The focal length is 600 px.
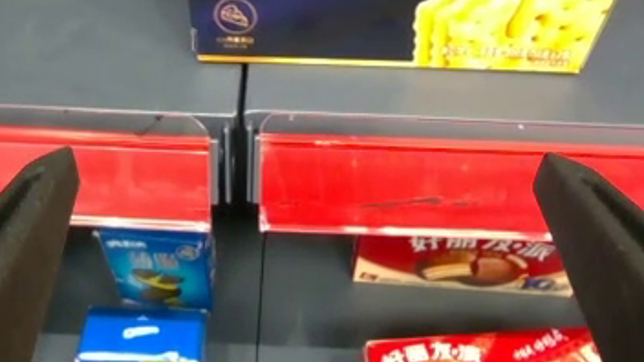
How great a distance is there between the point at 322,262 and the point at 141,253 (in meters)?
0.205

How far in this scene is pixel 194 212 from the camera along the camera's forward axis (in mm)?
240

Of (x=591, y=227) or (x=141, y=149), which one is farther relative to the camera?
(x=141, y=149)

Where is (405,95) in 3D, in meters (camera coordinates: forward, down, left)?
(0.243, -0.034, -0.033)

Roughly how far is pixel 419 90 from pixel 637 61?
0.321 feet

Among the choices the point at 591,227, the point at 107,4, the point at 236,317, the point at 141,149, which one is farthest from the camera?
the point at 236,317

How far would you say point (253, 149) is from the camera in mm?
230

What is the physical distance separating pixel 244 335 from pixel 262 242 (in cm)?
10.8

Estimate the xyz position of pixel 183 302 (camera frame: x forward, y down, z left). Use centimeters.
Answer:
(58.4, 12.2, 13.8)

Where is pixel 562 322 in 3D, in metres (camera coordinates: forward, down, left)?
(0.618, 0.143, -0.240)

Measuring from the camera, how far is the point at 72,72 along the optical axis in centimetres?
24.3

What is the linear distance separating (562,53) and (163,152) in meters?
0.165

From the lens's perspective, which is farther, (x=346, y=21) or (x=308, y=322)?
(x=308, y=322)

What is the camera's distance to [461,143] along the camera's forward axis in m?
0.230

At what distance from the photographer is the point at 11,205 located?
9.6 centimetres

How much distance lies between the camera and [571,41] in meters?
0.245

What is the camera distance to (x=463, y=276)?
2.084ft

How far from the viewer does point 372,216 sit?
0.242 meters

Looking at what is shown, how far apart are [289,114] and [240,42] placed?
0.038m

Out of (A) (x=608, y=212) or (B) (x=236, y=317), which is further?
(B) (x=236, y=317)

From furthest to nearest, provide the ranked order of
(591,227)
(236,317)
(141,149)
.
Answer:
(236,317), (141,149), (591,227)

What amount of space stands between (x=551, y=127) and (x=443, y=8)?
62mm

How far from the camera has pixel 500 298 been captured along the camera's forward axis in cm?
63.6
